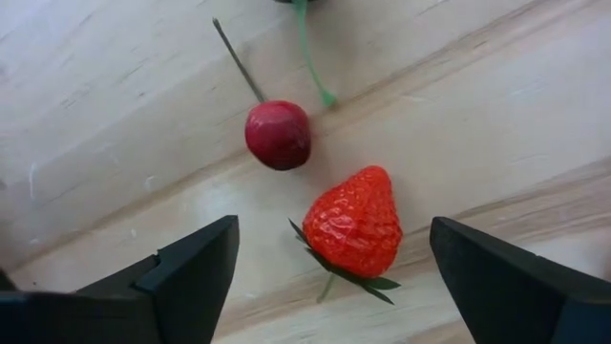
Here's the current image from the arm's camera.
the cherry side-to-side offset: left: 19 millimeters
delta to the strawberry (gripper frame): right: 4 millimeters, up: 12 millimeters, back: 17 millimeters
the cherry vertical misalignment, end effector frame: up: 35 millimeters
